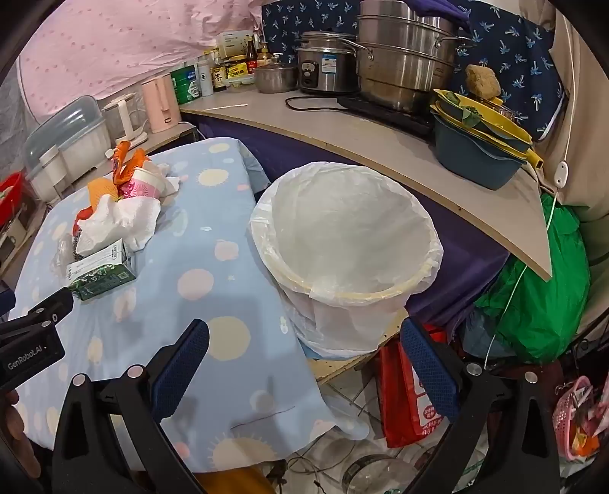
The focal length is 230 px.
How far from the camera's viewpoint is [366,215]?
16.48 inches

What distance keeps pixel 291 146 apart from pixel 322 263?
351 mm

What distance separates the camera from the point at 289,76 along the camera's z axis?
718mm

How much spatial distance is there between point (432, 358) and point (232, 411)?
193mm

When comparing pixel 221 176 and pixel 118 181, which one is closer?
pixel 118 181

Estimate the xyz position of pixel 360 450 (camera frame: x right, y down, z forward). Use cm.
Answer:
(20.3, 73.7, 64.4)

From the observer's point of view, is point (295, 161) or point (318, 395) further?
point (295, 161)

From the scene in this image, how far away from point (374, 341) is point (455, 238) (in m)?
0.329

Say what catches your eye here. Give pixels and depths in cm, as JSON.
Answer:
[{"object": "counter", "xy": [381, 148], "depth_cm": 42.3}, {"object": "rice cooker", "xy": [324, 65], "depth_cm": 59.7}, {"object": "open bin", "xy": [354, 243], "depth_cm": 46.6}]

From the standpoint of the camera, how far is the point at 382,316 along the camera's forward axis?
0.264m

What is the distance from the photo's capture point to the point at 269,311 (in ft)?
0.840

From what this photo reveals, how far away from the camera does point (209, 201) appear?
0.368 metres

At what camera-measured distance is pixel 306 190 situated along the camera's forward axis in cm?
38.0

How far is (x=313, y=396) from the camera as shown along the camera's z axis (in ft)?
0.652

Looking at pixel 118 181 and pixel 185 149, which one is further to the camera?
pixel 185 149

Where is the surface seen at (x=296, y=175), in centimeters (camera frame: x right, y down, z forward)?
(-1.4, -11.9, 33.9)

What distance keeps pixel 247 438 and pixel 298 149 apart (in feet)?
2.065

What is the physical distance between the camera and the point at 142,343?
212 millimetres
